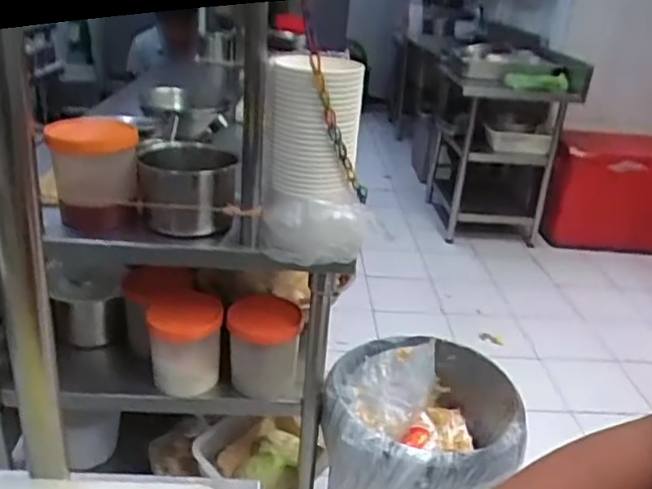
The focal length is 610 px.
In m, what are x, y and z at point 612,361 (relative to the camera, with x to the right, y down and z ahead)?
(1.092, 0.446, 2.319)

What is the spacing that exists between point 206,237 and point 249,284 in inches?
11.60

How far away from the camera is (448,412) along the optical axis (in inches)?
50.12

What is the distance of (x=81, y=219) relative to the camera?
1.034 m

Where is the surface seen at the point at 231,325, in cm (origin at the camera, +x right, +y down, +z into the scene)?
(-17.3, 14.9, 111.8)

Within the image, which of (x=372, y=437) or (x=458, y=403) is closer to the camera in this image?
(x=372, y=437)

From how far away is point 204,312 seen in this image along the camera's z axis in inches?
44.43

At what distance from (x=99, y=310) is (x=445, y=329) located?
5.429 feet

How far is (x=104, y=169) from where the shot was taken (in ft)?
3.240

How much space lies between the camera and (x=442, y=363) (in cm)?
131.8

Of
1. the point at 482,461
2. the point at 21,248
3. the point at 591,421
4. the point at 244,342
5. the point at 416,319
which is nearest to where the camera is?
the point at 21,248

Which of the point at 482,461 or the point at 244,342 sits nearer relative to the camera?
the point at 482,461

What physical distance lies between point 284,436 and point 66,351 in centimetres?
52.7

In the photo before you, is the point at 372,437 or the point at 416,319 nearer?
the point at 372,437

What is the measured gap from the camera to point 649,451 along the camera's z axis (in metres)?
0.294

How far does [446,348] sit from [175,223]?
0.644 metres

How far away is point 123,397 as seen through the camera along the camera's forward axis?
1.143 meters

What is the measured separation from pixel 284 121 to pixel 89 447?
874mm

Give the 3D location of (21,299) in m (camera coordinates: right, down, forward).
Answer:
(-0.229, 0.041, 0.458)

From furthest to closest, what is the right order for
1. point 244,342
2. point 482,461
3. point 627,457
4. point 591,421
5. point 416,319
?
point 416,319, point 591,421, point 244,342, point 482,461, point 627,457

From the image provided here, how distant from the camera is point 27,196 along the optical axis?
425 millimetres

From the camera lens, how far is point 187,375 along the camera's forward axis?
1.149 m

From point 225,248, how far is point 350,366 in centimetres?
42.7
